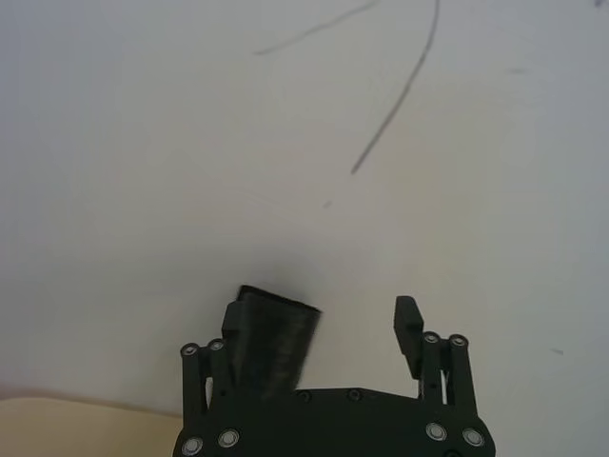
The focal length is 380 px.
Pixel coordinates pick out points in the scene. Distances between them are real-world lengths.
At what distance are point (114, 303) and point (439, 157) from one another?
23.4 centimetres

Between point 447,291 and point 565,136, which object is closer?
point 565,136

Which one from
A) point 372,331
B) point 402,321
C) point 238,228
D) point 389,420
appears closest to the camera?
point 389,420

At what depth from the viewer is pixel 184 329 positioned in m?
0.27

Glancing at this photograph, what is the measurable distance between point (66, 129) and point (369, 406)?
212 millimetres

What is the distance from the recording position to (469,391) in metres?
0.13

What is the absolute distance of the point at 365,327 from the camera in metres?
0.27

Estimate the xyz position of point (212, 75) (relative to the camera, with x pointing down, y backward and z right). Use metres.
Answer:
(-0.082, -0.200, -0.050)

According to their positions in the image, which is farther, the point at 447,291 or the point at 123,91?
the point at 447,291

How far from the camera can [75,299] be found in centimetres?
25.6

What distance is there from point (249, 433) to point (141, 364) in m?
0.22

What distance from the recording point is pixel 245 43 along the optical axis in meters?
0.20

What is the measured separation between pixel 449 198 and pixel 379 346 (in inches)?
4.83

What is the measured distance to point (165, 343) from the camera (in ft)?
0.90

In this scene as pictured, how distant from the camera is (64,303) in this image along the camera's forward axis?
0.845ft

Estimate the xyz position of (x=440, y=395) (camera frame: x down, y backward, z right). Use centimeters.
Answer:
(5.6, -12.5, 4.5)

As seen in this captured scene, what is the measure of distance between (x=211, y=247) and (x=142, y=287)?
0.06m

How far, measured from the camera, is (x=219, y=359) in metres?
0.14

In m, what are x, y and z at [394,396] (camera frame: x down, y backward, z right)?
(0.050, -0.110, 0.026)

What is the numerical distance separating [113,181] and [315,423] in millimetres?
185

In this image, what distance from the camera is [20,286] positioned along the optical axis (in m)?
0.25

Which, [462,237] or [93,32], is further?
[462,237]

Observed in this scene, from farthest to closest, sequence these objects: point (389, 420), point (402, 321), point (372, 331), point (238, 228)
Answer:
1. point (372, 331)
2. point (238, 228)
3. point (402, 321)
4. point (389, 420)
